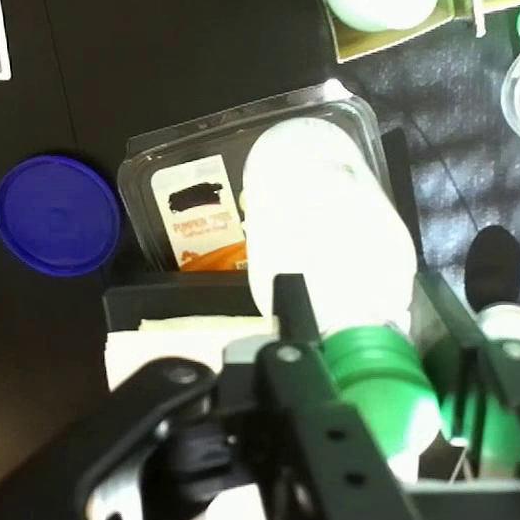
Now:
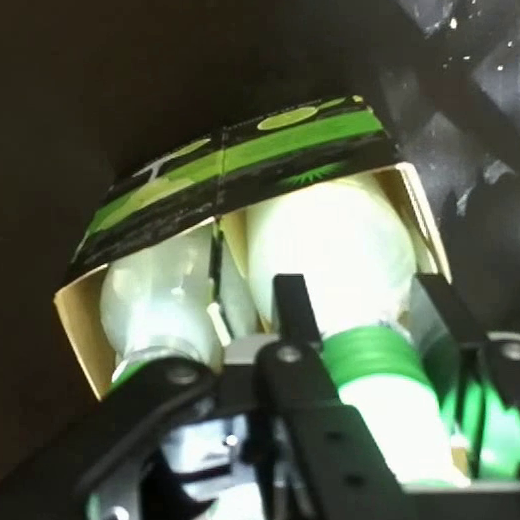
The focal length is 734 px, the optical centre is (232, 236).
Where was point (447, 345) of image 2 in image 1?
on the gripper
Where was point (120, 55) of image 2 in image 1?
out of view
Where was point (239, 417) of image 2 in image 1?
moved
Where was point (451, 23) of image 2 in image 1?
out of view
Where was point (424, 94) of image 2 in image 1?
out of view
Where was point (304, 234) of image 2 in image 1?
out of view
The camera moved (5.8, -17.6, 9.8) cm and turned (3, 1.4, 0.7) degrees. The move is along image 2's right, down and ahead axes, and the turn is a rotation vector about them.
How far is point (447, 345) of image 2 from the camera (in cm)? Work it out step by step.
Match in image 1: it moves with the camera, so can't triangulate
Depth ≈ 14.5 cm
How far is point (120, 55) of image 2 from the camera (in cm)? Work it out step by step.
Match in image 1: out of view, so can't triangulate
Depth ≈ 29.8 cm
